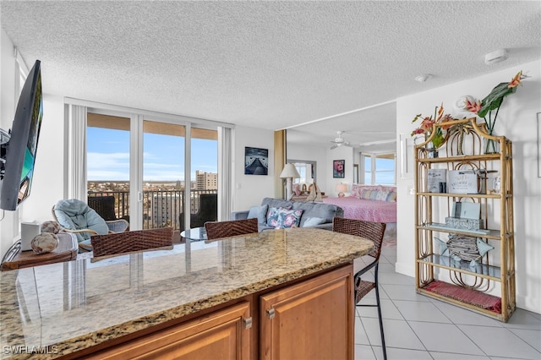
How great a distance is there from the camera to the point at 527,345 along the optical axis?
1956 mm

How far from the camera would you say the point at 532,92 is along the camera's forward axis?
241 centimetres

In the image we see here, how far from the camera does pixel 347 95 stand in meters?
3.34

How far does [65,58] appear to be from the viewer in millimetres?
2346

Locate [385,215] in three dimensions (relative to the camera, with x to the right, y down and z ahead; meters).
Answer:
(2.27, 0.70, 5.28)

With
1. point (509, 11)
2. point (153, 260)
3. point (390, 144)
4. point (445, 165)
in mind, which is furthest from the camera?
point (390, 144)

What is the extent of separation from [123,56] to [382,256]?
13.9 ft

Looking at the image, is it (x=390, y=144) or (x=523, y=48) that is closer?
(x=523, y=48)

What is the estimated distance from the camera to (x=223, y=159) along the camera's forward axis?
5.11m

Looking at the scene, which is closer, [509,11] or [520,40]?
[509,11]

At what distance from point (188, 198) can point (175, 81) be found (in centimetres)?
229

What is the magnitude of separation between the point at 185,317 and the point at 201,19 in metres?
1.81

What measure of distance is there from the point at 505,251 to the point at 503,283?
269mm

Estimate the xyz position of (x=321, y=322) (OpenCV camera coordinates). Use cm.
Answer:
(21, 58, 109)

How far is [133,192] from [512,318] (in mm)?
4717

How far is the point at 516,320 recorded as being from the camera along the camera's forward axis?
2.29m

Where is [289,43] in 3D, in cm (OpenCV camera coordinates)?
(15, -107, 208)

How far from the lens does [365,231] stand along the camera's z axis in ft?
6.18

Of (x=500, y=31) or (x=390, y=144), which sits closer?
(x=500, y=31)

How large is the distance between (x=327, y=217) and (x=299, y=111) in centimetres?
168

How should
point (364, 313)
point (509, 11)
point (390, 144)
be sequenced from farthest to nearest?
point (390, 144)
point (364, 313)
point (509, 11)

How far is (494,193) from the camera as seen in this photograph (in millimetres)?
2451

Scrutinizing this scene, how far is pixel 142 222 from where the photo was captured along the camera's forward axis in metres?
4.22
